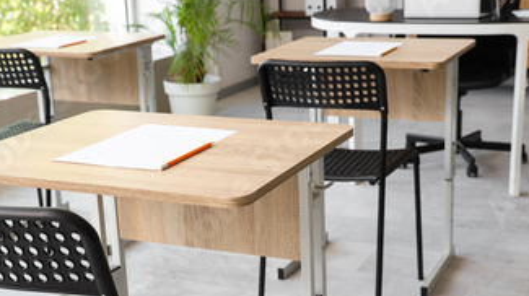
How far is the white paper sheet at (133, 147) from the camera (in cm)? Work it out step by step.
Edges: (54, 160), (234, 131)
True span ≈ 36.6 cm
Span in pixels = √((234 − 54)² + (160 − 131)²) = 182 px
Focal length ≈ 850 px
Distance = focal length × true span / span in pixels = 850 × 36.6 / 182 = 170.9 cm
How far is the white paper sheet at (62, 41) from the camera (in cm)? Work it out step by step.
Edges: (15, 45), (98, 37)
True span ≈ 35.8 cm
Span in pixels = √((98 − 15)² + (45 − 37)²) = 83 px
Distance = focal length × true span / span in pixels = 850 × 35.8 / 83 = 366.6 cm
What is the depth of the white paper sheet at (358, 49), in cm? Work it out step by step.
Edges: (315, 54), (402, 42)
True span ≈ 30.3 cm
Span in pixels = √((402 − 315)² + (54 − 42)²) = 88 px
Distance = focal length × true span / span in pixels = 850 × 30.3 / 88 = 292.7 cm
